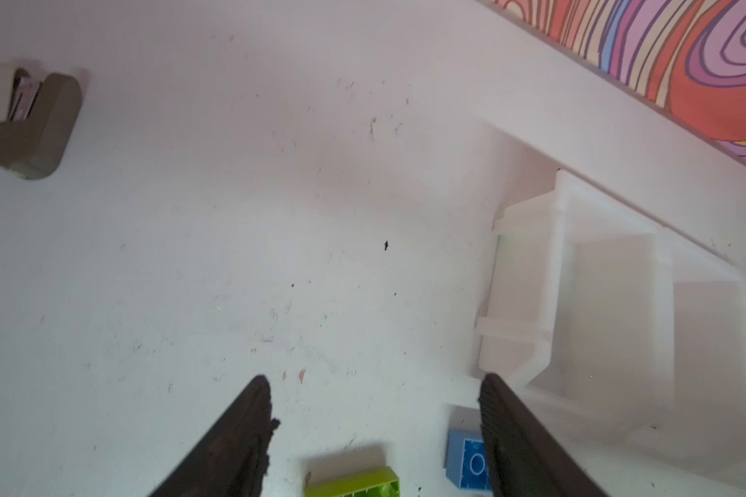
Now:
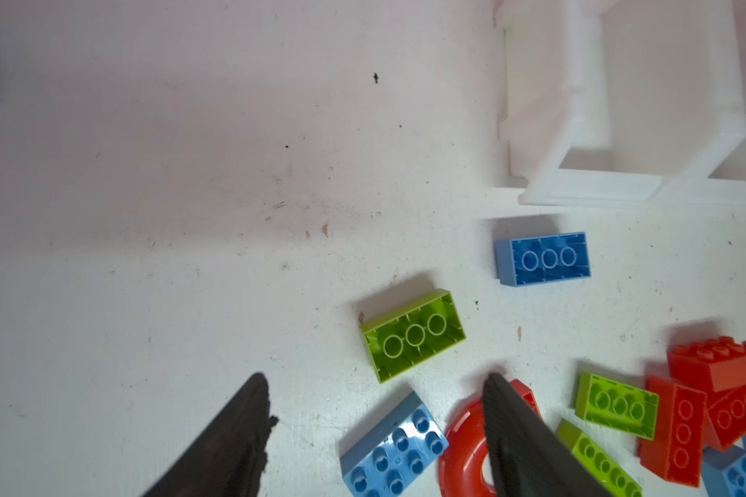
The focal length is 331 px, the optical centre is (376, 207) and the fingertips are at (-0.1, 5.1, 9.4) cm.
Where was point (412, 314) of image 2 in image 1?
[358, 494]
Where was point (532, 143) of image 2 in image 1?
[502, 352]
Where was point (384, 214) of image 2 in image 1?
[359, 374]
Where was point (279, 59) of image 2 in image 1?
[310, 207]
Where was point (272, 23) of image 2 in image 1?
[314, 176]
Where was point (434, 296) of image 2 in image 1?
[383, 479]
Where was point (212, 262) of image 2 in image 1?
[186, 380]
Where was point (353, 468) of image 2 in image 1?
out of view
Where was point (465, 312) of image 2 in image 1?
out of view
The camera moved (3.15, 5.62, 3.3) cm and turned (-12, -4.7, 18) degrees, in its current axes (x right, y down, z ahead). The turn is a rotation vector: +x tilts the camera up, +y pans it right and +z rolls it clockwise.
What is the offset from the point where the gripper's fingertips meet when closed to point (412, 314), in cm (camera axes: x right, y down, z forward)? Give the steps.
In image 1: (358, 494)
Lens distortion: small, but non-square pixels can throw off triangulation
Depth ≈ 22.6 cm
Right of the camera ≈ 2.5 cm
Down from the camera ≈ 6.8 cm
Offset = (right, down, depth) − fingertips = (2.5, 6.8, 22.6) − (-0.1, 5.1, 9.4) = (2.6, 1.7, 13.2) cm
Between the fingers? no
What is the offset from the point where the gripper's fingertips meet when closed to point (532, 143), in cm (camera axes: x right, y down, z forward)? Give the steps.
In image 1: (502, 352)
Lens distortion: small, but non-square pixels can throw off triangulation
Depth ≈ 22.8 cm
Right of the camera ≈ 10.8 cm
Down from the camera ≈ -4.1 cm
Offset = (right, down, depth) − fingertips = (10.8, -4.1, 22.8) − (-0.1, 5.1, 9.4) = (10.9, -9.2, 13.4) cm
Between the fingers? no
